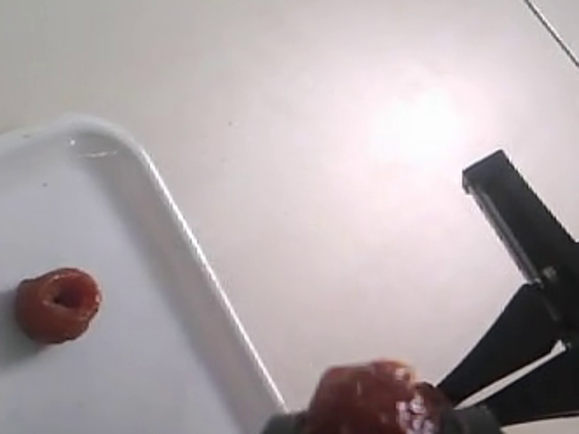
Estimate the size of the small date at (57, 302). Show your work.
Physical size ≈ 2.5 cm
Edge pixels: (47, 272), (69, 340)
Size in the image = √((69 - 47)² + (340 - 272)²) = 71 px
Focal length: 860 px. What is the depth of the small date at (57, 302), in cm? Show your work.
Distance from the camera = focal length · physical size / size in the image = 860 · 2.5 / 71 = 30.3 cm
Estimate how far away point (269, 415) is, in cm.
36.7
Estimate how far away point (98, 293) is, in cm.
30.7
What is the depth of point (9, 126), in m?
0.32
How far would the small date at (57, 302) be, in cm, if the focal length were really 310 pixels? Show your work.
Distance from the camera = focal length · physical size / size in the image = 310 · 2.5 / 71 = 10.9 cm
